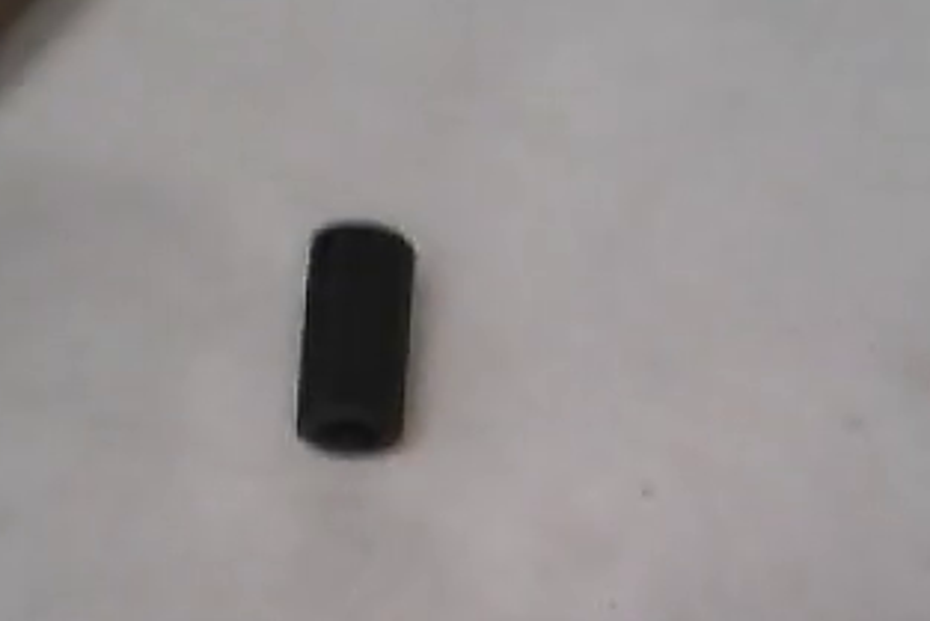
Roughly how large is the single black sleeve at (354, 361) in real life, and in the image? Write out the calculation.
Physical size ≈ 3.9 cm
Edge pixels: (347, 456), (365, 225)
Size in the image = √((365 − 347)² + (456 − 225)²) = 232 px
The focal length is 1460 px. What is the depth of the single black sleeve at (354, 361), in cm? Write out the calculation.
Depth = focal length × physical size / size in the image = 1460 × 3.9 / 232 = 24.5 cm
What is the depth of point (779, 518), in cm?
24.4
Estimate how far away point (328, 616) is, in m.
0.236
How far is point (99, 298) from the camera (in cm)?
25.3
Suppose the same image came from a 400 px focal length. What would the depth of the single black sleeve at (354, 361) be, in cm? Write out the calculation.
Depth = focal length × physical size / size in the image = 400 × 3.9 / 232 = 6.7 cm
